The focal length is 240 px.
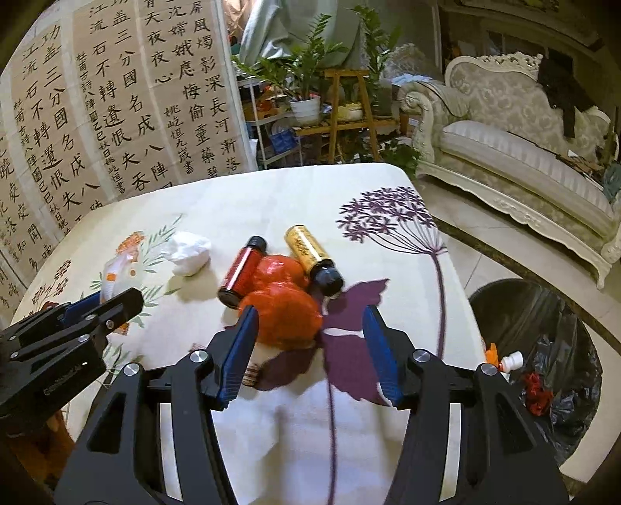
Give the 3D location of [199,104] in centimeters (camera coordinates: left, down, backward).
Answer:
(44.5, -57.9, -74.5)

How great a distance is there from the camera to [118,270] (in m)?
0.12

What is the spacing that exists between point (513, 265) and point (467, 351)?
120.1 cm

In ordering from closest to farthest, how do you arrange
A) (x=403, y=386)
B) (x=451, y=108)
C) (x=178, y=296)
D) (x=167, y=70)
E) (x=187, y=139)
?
(x=403, y=386), (x=178, y=296), (x=167, y=70), (x=187, y=139), (x=451, y=108)

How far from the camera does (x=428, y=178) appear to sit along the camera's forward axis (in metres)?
1.52

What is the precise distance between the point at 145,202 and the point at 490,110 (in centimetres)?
208.8

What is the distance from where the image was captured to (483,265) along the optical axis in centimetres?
93.3

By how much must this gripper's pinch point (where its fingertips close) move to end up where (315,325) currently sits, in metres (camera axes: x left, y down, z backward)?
(-0.002, 0.009, -0.011)

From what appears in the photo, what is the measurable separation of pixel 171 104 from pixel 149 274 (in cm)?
80.7

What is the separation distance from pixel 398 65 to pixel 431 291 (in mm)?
3201

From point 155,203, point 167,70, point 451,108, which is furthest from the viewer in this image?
point 451,108

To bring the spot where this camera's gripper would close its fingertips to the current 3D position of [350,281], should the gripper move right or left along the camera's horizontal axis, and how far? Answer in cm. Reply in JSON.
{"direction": "right", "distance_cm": 3.1}

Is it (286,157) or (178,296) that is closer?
(178,296)

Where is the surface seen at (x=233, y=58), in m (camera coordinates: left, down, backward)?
(0.315, -0.782, -0.701)

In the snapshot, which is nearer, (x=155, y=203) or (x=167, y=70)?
(x=155, y=203)

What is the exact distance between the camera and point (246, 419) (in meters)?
0.12

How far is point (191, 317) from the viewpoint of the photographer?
7.06 inches

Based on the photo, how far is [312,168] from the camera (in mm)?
360

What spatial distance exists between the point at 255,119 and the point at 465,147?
1180mm

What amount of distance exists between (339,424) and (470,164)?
149.5cm

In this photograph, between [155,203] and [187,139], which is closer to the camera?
[155,203]

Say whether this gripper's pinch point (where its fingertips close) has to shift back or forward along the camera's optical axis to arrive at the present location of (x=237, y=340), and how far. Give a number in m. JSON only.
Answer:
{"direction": "back", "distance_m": 0.046}

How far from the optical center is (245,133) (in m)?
0.94

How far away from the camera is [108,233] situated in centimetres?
31.6

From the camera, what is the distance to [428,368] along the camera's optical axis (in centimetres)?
6.7

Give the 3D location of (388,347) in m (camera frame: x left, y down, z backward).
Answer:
(-0.029, 0.037, -0.082)

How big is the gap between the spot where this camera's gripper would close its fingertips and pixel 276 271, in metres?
0.05
